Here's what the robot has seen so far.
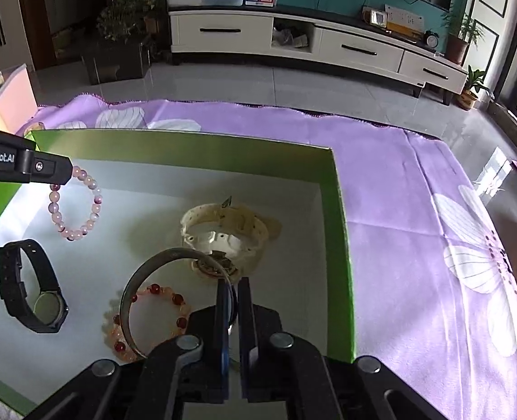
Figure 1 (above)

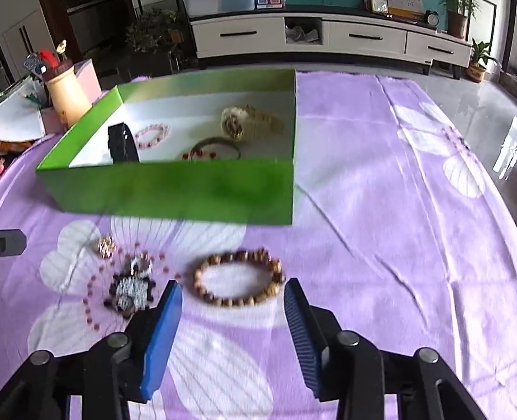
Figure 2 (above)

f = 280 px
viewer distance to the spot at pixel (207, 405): 15.3 centimeters.
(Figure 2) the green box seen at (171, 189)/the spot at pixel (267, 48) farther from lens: The spot at pixel (267, 48).
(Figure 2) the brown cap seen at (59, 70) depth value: 34.1 centimeters.
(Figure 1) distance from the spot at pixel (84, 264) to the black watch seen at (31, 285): 5.8 centimeters.
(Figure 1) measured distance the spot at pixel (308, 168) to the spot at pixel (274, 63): 164.1 centimeters.
